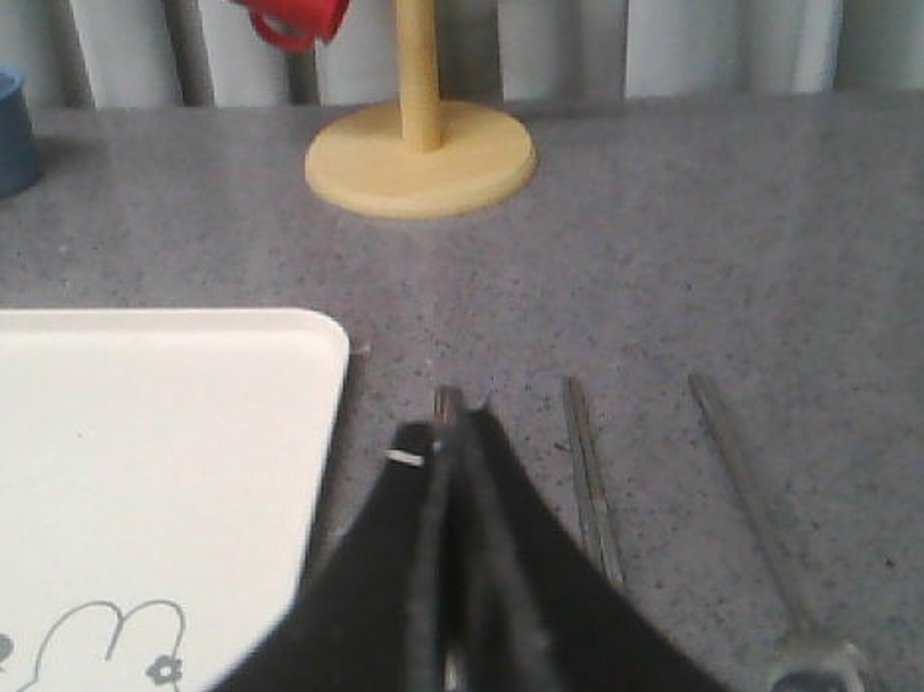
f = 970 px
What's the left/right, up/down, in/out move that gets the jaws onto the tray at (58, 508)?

Shift 153 millimetres left, 170 millimetres down and 226 millimetres forward.

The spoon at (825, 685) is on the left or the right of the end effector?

Pretty sure it's right.

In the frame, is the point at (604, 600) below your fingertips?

Yes.

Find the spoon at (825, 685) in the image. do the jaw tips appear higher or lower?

In the image, the jaw tips appear higher than the spoon at (825, 685).

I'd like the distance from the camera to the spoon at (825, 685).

The camera is 307 millimetres from the spoon at (825, 685).

